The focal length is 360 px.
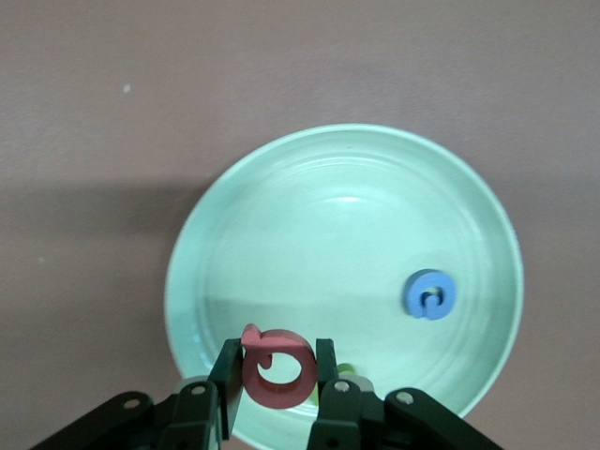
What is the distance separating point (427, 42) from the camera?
0.667ft

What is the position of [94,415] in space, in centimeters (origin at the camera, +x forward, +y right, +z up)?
(10.3, -5.9, -5.4)

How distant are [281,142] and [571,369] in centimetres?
24.4

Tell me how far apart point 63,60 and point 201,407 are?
19.3 centimetres

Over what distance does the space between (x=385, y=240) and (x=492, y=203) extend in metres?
0.061

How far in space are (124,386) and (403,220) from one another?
0.200 m

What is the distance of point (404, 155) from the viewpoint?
19.8 cm

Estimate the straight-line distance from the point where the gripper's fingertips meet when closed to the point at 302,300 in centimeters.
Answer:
5.8

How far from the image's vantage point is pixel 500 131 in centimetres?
21.4

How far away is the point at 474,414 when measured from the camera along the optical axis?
24.3cm

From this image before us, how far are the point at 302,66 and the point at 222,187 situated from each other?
3.21 inches

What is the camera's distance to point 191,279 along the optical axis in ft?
0.650

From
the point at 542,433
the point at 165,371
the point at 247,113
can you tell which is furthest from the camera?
the point at 542,433

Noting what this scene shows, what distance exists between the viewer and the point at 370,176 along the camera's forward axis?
0.683ft

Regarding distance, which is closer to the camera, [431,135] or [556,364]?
[431,135]

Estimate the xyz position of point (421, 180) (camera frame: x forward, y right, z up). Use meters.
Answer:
(0.207, 0.068, 0.026)

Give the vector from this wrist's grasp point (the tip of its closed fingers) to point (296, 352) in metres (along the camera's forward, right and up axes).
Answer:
(-0.017, 0.009, 0.009)

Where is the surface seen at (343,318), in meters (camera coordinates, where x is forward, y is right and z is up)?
(0.222, 0.025, -0.056)

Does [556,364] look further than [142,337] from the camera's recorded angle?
Yes

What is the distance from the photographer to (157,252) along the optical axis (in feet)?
0.696

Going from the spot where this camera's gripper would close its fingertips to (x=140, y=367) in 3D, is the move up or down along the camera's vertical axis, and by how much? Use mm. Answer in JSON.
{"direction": "down", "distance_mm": 27}

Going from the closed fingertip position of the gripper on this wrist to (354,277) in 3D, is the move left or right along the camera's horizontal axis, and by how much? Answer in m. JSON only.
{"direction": "right", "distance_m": 0.042}

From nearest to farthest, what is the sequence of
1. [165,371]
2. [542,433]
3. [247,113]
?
[247,113], [165,371], [542,433]

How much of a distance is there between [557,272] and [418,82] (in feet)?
0.492

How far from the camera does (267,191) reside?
0.205m

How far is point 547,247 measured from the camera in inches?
8.94
